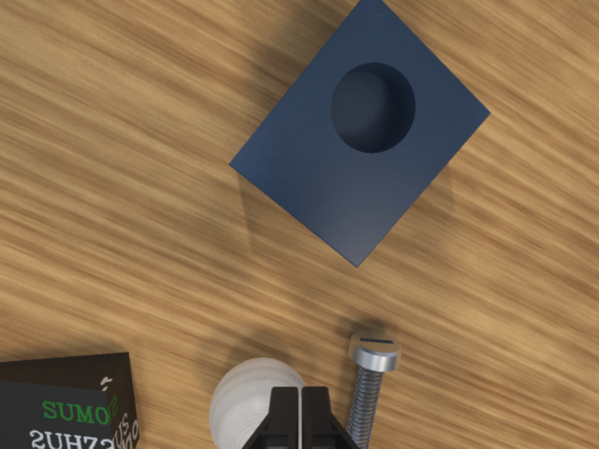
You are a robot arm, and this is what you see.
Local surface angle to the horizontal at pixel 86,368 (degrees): 90
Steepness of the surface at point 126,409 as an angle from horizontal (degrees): 90
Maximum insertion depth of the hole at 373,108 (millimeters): 17
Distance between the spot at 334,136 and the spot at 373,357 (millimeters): 94
